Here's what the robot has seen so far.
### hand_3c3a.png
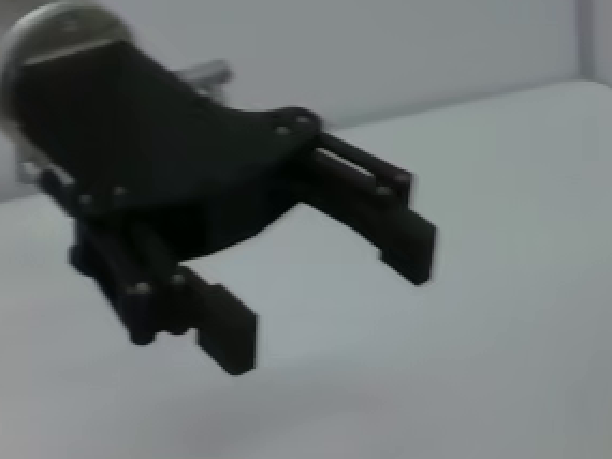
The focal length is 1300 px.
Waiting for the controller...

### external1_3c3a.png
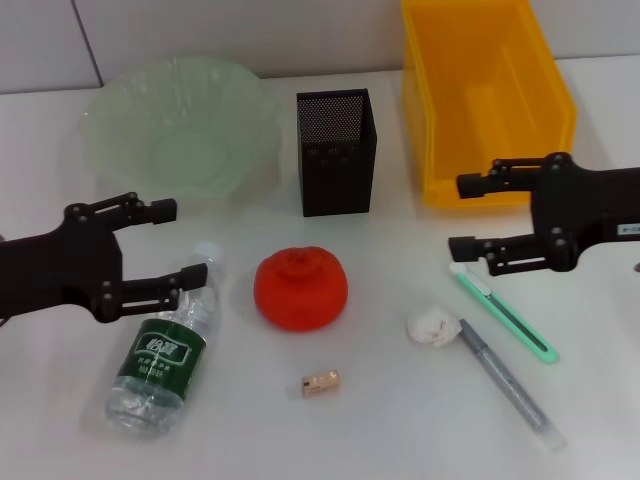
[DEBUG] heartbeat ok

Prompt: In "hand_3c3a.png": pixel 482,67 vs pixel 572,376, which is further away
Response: pixel 482,67

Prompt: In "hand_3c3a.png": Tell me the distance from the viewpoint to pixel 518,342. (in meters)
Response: 0.633 m

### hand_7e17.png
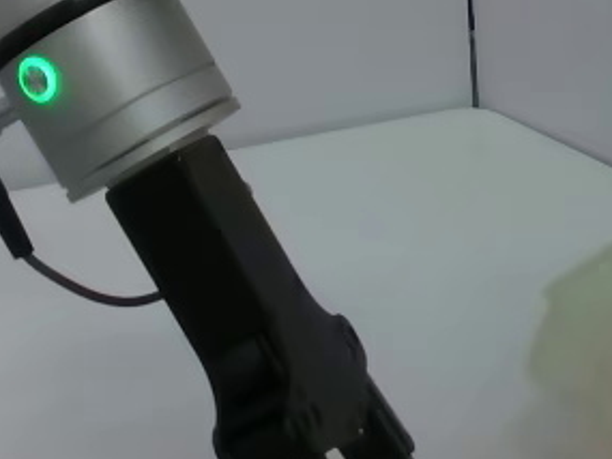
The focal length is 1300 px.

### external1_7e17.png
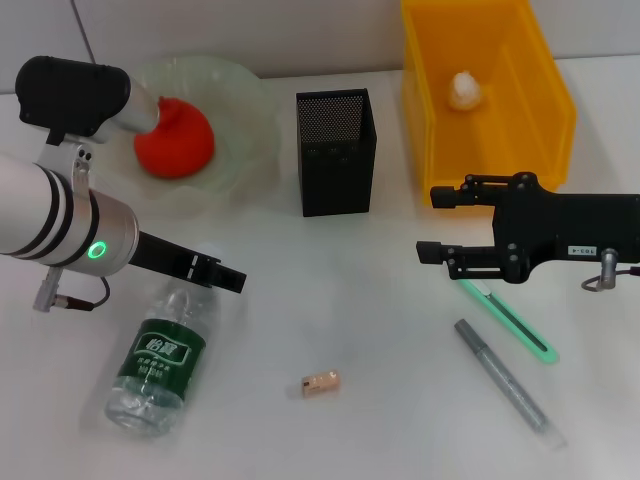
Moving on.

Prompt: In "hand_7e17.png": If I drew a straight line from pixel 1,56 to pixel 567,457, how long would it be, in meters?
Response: 0.282 m

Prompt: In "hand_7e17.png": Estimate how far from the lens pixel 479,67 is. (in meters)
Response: 0.962 m

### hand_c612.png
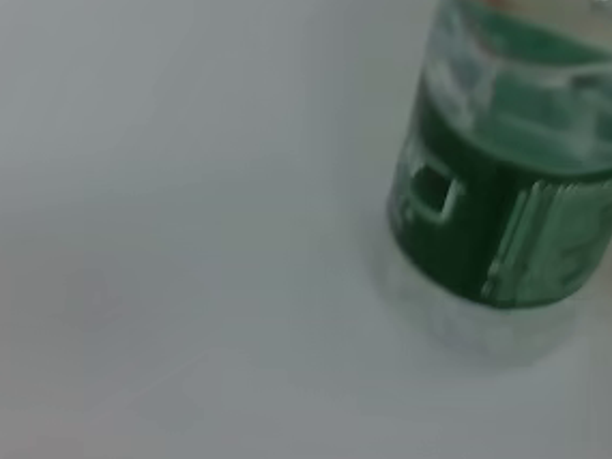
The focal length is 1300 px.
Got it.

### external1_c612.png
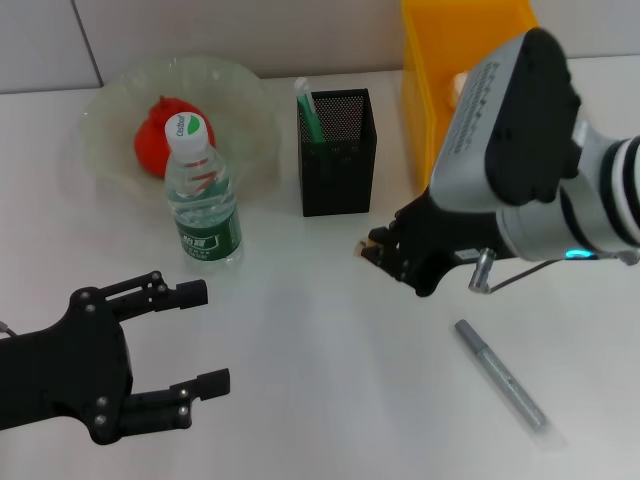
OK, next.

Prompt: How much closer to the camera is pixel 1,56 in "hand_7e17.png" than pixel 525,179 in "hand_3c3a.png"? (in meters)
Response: 0.477 m

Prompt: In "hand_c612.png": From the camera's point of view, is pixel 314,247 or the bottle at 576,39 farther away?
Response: pixel 314,247

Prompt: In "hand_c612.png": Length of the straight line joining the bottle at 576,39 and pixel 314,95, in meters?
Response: 0.154 m

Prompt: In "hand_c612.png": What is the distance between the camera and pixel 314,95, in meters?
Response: 0.410 m

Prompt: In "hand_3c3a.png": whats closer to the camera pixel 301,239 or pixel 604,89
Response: pixel 301,239

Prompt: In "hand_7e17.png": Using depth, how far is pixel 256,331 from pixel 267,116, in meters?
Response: 0.604 m

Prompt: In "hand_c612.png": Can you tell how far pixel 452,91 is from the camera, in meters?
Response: 0.290 m

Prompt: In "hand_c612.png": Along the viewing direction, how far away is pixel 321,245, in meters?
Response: 0.373 m

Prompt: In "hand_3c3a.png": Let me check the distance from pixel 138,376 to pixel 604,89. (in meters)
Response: 0.462 m

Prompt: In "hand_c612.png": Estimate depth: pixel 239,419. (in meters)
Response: 0.336 m

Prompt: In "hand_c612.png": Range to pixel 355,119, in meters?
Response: 0.405 m

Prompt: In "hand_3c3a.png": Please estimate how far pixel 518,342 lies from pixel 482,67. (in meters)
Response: 0.373 m

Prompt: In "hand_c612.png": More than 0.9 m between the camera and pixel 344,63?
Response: no

